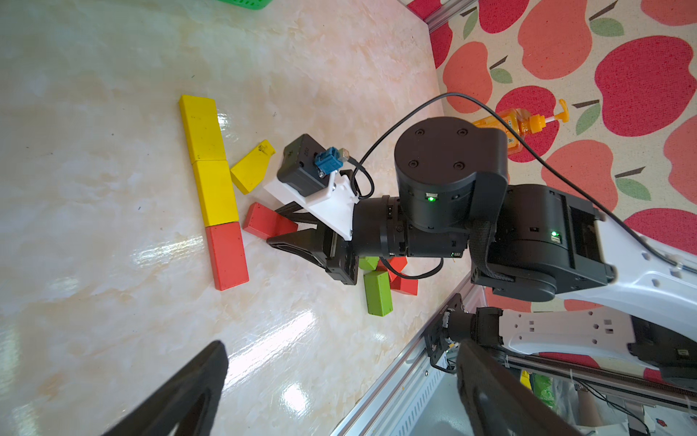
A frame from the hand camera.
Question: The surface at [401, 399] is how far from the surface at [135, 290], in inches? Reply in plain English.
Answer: From the surface at [135, 290] to the surface at [401, 399] it is 16.9 in.

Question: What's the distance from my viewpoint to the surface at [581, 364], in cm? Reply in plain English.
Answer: The camera is separated from the surface at [581, 364] by 66.7 cm.

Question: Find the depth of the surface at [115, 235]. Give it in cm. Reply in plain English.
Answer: The surface at [115, 235] appears at a camera distance of 19.6 cm.

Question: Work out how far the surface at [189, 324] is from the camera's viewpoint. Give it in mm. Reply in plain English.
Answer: The depth of the surface at [189, 324] is 224 mm.

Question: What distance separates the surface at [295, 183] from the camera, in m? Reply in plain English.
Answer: The camera is separated from the surface at [295, 183] by 0.180 m.

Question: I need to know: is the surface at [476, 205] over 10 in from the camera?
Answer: No.

